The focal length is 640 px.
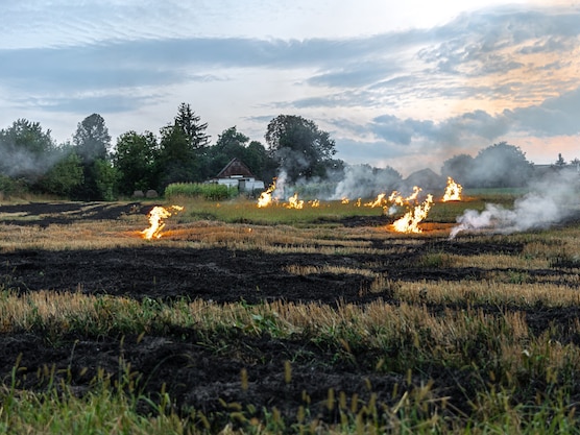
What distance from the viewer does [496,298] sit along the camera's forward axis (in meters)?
9.81

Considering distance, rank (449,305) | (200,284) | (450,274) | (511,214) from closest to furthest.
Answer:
(449,305) → (200,284) → (450,274) → (511,214)

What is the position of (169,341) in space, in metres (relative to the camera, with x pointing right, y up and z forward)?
(-1.23, -1.27, 6.59)

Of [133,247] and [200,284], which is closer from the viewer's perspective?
[200,284]

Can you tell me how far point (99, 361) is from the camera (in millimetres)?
6011

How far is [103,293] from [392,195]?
134ft

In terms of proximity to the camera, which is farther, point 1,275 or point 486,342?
point 1,275

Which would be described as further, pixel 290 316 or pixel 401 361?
pixel 290 316

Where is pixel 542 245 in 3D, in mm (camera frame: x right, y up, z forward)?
(7689, -857, 19373)

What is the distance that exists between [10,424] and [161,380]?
4.12 ft

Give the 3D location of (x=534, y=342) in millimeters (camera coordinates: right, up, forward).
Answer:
(2342, -1199, 6104)

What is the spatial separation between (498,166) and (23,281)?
132ft

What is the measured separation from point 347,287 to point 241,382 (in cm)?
634

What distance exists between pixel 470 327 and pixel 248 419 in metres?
3.32

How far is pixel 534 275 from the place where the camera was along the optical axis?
44.5 ft

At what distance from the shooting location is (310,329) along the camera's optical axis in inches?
275

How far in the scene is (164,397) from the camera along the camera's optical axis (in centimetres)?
502

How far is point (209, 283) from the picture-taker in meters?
11.6

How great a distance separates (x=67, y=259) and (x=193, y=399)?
12047mm

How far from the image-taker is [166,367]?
5.79 metres

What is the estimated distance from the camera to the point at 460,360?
5738 millimetres

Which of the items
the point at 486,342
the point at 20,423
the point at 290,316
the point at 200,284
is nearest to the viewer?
the point at 20,423

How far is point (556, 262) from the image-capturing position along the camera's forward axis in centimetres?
1664
